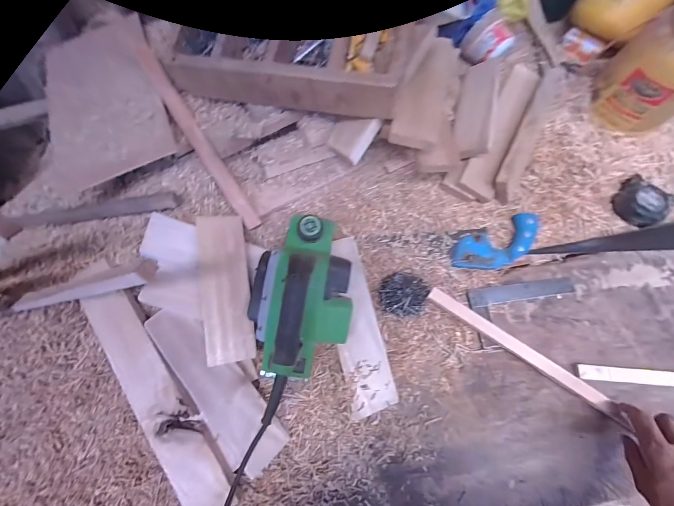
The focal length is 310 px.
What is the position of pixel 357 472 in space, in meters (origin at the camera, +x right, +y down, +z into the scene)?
(0.031, 0.330, 0.467)

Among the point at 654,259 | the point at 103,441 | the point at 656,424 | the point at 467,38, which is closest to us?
the point at 656,424

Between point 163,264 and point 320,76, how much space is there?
384 millimetres

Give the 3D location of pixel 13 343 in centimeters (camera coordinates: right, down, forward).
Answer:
(-47.9, 13.4, 45.8)

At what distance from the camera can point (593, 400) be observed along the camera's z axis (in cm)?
48.0

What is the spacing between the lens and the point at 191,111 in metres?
0.556

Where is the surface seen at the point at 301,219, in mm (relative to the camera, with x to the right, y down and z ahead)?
(-56, -51, 479)

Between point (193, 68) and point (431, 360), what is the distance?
0.598 m

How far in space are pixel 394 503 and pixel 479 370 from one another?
23.6cm

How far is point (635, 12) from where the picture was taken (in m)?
0.606

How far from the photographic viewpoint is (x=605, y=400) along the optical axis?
18.69 inches

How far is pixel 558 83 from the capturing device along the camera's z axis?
0.647 m

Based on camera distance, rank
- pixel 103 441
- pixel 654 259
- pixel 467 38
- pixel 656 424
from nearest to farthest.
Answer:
pixel 656 424 < pixel 103 441 < pixel 654 259 < pixel 467 38

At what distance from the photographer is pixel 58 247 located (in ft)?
1.817

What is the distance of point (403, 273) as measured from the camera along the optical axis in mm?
552

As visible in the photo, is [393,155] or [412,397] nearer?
[412,397]

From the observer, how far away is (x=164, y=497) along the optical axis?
0.464 m

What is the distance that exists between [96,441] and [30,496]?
4.21 inches

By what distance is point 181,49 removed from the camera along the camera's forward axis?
19.23 inches

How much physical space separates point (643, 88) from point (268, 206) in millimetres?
692

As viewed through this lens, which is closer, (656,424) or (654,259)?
(656,424)

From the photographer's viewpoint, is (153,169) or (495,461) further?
(153,169)

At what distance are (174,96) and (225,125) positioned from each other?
0.103 meters
